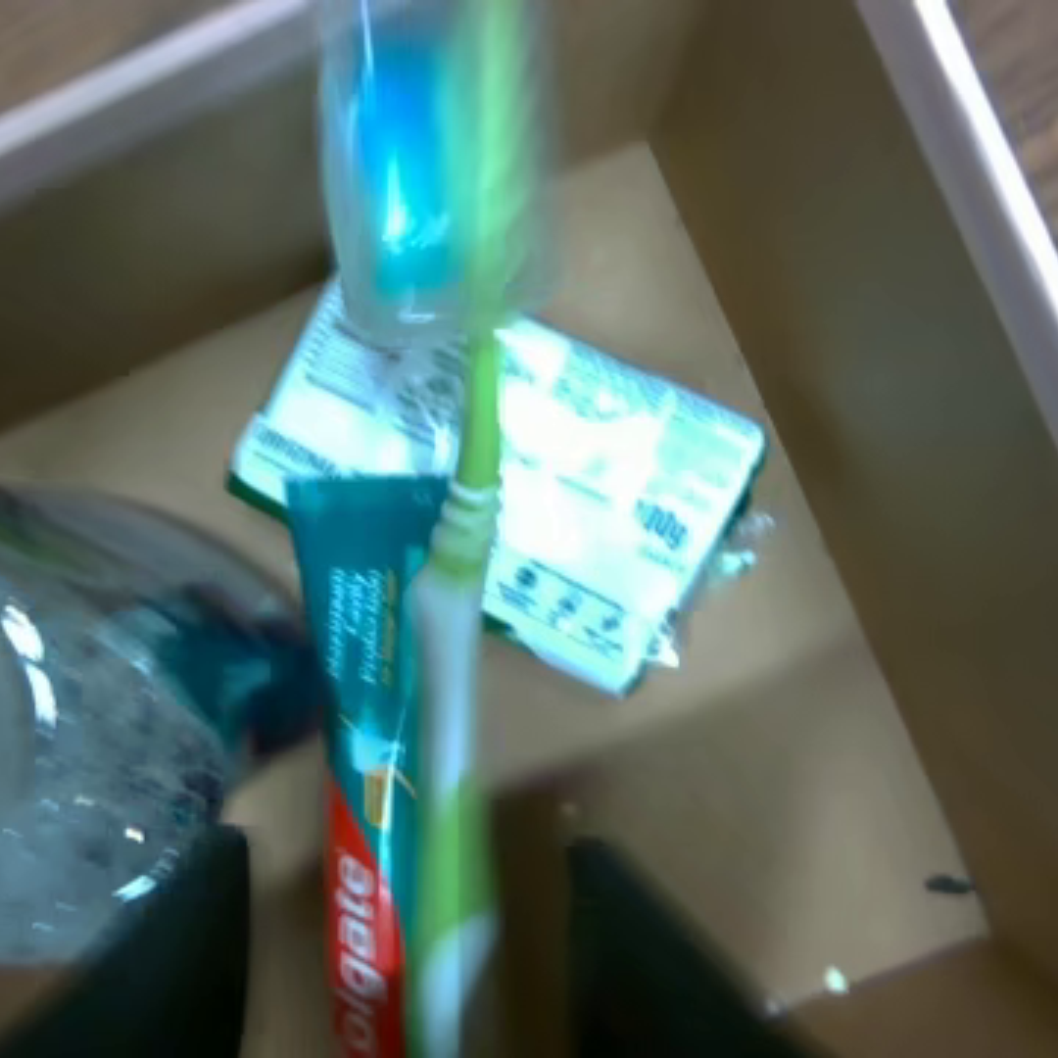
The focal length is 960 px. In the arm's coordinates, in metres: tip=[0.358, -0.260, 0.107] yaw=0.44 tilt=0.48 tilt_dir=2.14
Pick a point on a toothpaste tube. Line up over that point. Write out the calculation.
Toothpaste tube: pixel (362, 518)
Where the gripper would land: (445, 697)
Error right in the picture ≈ -0.014 m
Error up in the picture ≈ 0.038 m
Picture right, in the arm's axes = (cos(yaw), sin(yaw)) = (cos(0.44), sin(0.44)) = (0.905, 0.426)
Picture up, in the arm's axes = (-sin(yaw), cos(yaw)) = (-0.426, 0.905)
Move = error right · picture right + error up · picture up = -0.014 · (0.905, 0.426) + 0.038 · (-0.426, 0.905) = (-0.029, 0.028) m
New position = tip + move = (0.358, -0.260) + (-0.029, 0.028) = (0.329, -0.232) m
Distance to move = √((-0.029)² + 0.028²) = 0.040 m
Lined up to begin with (within 0.02 m)? 0.040 ≥ 0.02, so no
